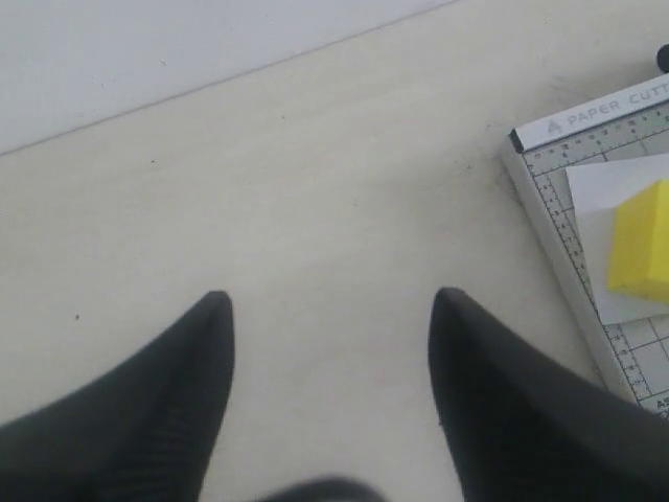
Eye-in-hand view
Q: Is the cube at pixel column 643, row 257 nearer than 6 inches to the camera or not?
A: no
Q: How distant is the cube at pixel column 643, row 257 from point column 517, row 131, in inches?
A: 4.7 inches
Q: Find the depth of point column 377, row 103. In inches, please.
A: 17.4 inches
Q: Identify the one closer to the camera: point column 425, row 238 or point column 19, row 434.
A: point column 19, row 434
Q: Point column 271, row 240 further away than point column 517, row 131?
A: yes
Q: How far back from the lens is point column 414, row 240, in inches?
A: 16.0 inches
